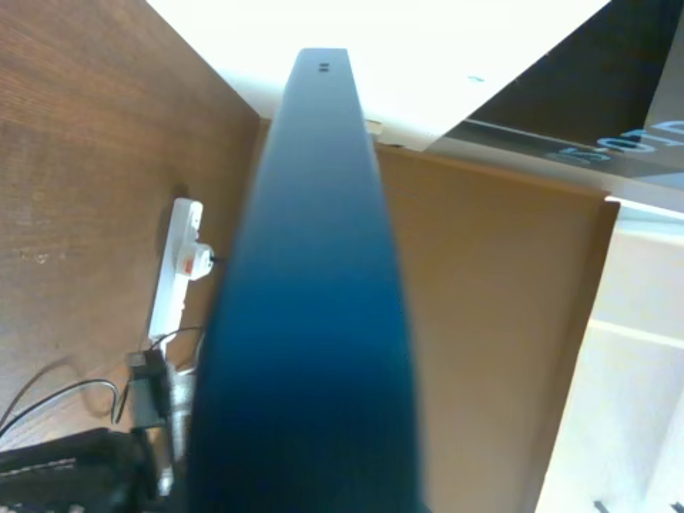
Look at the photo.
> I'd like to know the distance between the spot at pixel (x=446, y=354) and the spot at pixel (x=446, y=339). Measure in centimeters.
3.2 cm
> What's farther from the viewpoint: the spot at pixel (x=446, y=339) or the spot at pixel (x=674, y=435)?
the spot at pixel (x=674, y=435)
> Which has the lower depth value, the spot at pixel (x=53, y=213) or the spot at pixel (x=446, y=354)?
the spot at pixel (x=53, y=213)
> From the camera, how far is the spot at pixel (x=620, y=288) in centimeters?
245.8 cm
